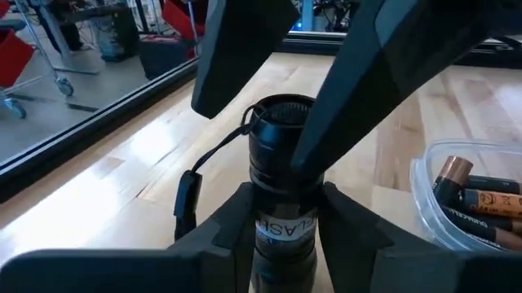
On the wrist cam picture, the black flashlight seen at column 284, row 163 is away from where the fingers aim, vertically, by 2.1 cm up.
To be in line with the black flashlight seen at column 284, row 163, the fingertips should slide 0.3 cm to the left.
